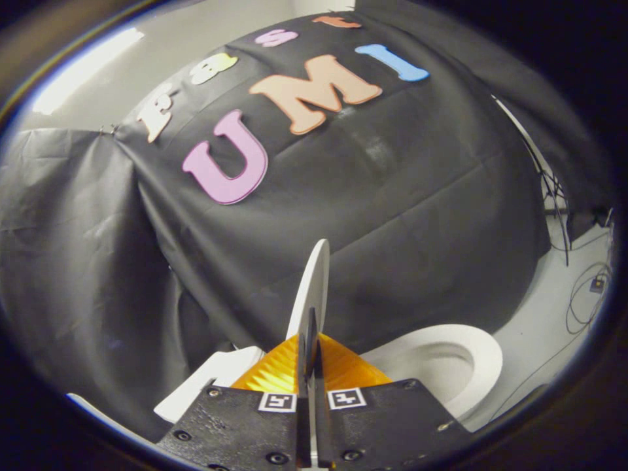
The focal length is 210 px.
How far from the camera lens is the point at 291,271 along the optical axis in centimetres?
61.9

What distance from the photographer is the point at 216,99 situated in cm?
57.3

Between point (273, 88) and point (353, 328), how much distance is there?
961 mm

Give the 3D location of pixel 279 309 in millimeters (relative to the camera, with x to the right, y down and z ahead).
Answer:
(-110, 273, 638)

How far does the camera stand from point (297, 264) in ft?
2.016

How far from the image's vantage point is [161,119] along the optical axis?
0.618 metres

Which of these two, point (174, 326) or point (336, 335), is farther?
point (336, 335)

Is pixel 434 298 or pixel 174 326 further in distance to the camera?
pixel 434 298

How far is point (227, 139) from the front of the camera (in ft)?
1.995

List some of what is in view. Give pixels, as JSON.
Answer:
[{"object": "pale floor", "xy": [545, 340]}, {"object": "white tank", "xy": [203, 375]}, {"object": "white toilet lid", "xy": [313, 288]}]

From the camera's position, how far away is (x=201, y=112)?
594 millimetres

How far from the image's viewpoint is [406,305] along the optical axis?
56.8 centimetres

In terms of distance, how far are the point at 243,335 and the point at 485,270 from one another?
2.745 ft

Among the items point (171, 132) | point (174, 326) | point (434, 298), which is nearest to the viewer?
point (174, 326)

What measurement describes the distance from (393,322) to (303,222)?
45.2 cm

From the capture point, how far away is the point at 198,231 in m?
0.669

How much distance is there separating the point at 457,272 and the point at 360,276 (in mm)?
318

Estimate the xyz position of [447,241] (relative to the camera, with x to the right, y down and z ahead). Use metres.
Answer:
(0.389, 0.016, 0.527)
